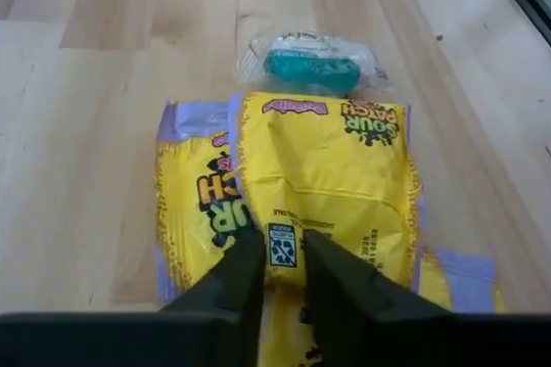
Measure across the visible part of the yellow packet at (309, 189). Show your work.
True span ≈ 6.2 cm
Opposite edges: (242, 190), (419, 188)
Apparent span = sqrt((419 - 242)^2 + (190 - 188)^2) = 177 px
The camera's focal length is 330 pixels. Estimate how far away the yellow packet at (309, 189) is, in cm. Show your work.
Depth = focal length * true span / apparent span = 330 * 6.2 / 177 = 11.6 cm
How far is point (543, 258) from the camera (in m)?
0.127
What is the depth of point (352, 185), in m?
0.108
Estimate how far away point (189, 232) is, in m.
0.107
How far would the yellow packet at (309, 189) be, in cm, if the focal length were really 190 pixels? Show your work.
Depth = focal length * true span / apparent span = 190 * 6.2 / 177 = 6.7 cm
